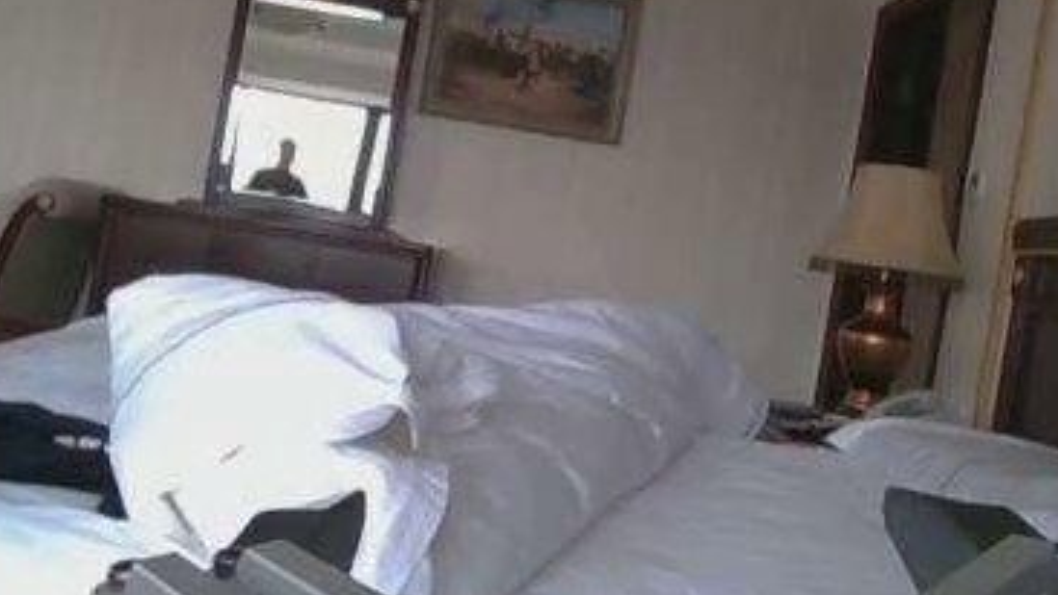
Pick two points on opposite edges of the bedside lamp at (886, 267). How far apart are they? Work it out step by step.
Physical span ~ 56.8 cm
Edges: (867, 164), (905, 363)
Span in pixels = sqrt((905 - 867)**2 + (363 - 164)**2) = 203 px
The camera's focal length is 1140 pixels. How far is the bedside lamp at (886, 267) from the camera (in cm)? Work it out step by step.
Depth = focal length * physical span / span in pixels = 1140 * 56.8 / 203 = 319.0 cm
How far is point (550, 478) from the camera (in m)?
1.252
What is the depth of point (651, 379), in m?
1.920
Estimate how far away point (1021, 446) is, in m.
2.229
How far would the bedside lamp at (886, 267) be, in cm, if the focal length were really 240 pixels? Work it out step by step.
Depth = focal length * physical span / span in pixels = 240 * 56.8 / 203 = 67.2 cm
